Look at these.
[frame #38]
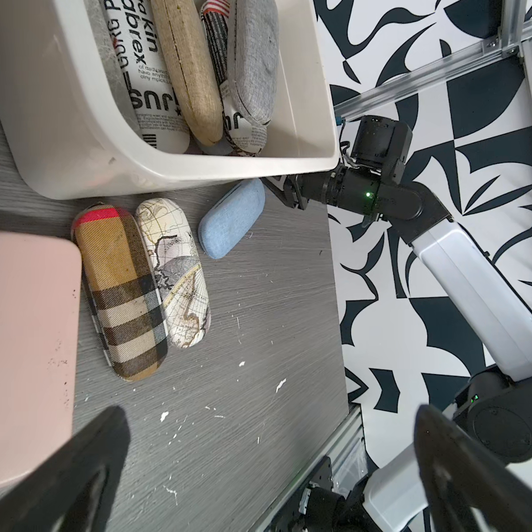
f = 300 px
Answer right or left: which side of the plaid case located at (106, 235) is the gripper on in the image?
right
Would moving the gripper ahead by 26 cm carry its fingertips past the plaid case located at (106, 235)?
yes
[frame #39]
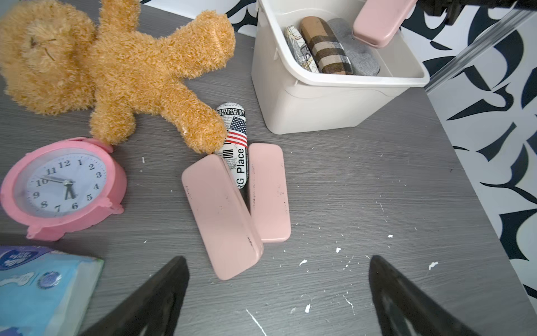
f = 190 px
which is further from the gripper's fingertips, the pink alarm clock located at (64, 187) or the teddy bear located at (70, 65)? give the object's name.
teddy bear
